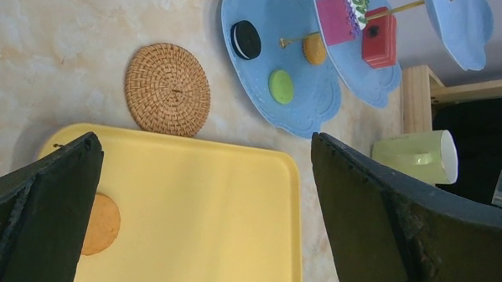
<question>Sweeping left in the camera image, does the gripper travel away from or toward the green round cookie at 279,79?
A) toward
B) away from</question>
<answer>B</answer>
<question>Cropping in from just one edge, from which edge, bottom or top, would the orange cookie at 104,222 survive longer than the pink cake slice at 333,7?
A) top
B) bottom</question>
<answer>A</answer>
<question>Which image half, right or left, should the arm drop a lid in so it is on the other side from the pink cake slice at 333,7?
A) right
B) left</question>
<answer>B</answer>
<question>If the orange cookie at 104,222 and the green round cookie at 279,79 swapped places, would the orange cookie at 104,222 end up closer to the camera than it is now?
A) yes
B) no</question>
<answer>B</answer>
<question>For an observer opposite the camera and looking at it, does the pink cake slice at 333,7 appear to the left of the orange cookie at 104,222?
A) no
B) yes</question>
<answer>B</answer>
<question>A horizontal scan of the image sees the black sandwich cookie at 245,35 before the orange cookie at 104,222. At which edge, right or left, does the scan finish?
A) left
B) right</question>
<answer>A</answer>
